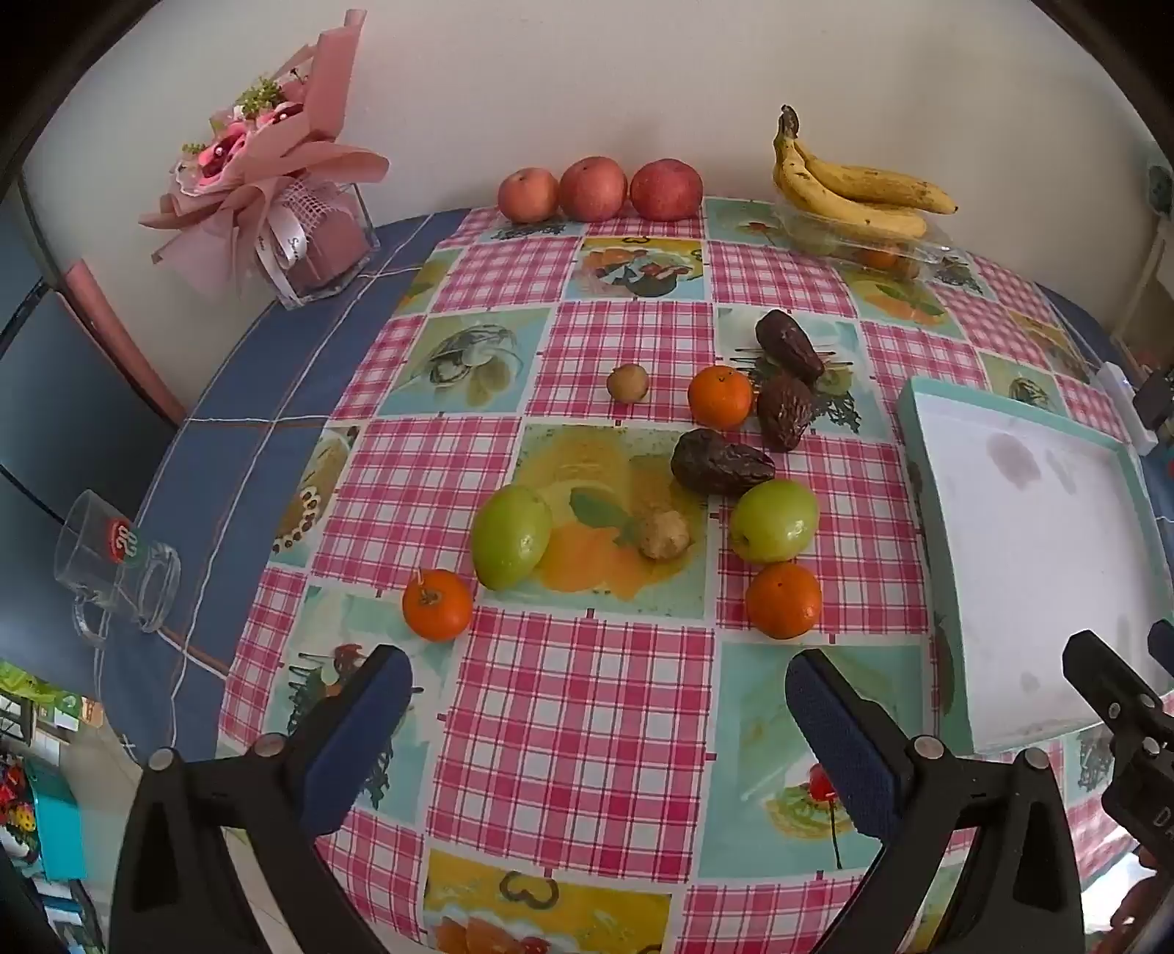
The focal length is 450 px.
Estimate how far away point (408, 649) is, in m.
0.217
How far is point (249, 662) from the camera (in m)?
0.218
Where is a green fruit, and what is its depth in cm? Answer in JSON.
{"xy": [511, 525], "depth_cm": 21.0}
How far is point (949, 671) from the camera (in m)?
0.160
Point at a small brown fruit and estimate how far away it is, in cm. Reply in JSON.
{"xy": [666, 538], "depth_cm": 21.2}
